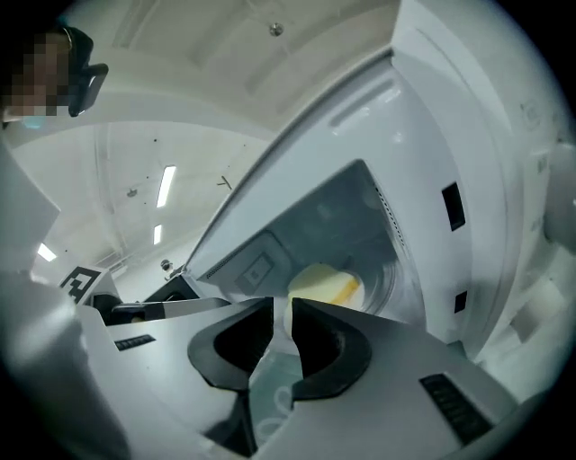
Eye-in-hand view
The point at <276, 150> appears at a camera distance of 6.4 cm.
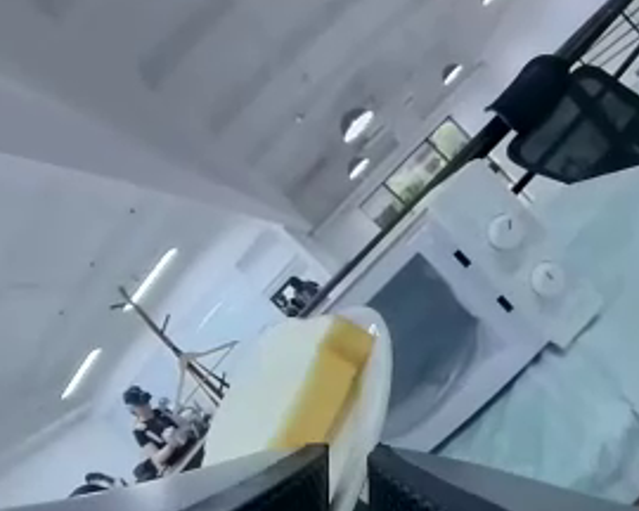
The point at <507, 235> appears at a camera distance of 35.7 cm.
